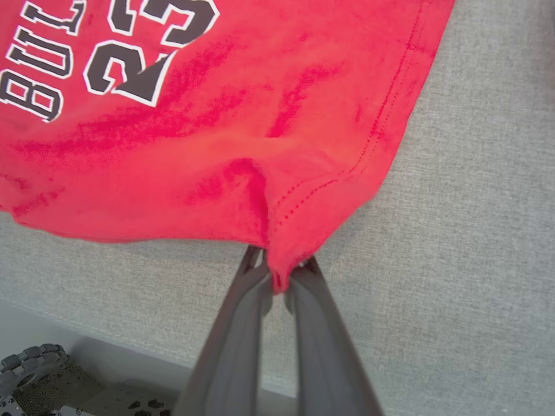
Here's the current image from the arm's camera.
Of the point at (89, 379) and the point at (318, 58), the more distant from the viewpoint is the point at (89, 379).
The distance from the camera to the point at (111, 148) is 0.176 m.
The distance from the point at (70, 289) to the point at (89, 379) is 0.066 m.
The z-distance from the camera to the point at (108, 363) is 0.196 m.
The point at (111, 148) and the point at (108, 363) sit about 0.151 m from each other.
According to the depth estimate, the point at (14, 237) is 0.198 m from the camera.
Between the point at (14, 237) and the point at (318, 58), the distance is 0.246 m.
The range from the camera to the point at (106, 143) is 0.176 m.
